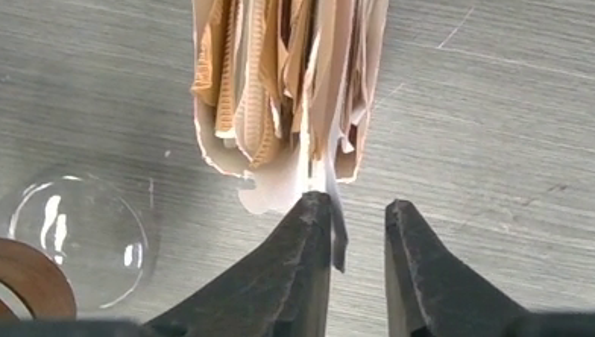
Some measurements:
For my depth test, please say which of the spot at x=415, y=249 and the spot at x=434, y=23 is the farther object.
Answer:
The spot at x=434, y=23.
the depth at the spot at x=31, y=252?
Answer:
303 millimeters.
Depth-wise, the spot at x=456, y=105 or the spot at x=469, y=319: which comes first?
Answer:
The spot at x=469, y=319.
